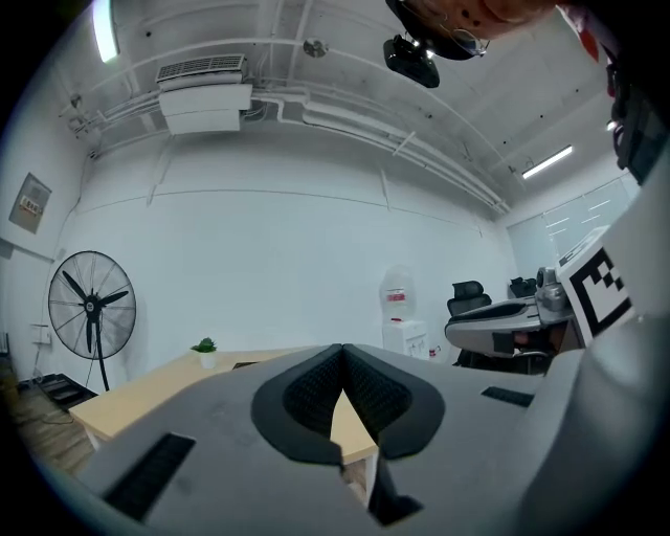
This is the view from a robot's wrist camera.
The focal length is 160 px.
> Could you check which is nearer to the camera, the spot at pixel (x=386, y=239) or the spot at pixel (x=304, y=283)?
The spot at pixel (x=304, y=283).
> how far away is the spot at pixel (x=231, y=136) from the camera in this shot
130 centimeters.
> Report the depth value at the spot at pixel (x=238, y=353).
91 centimeters.
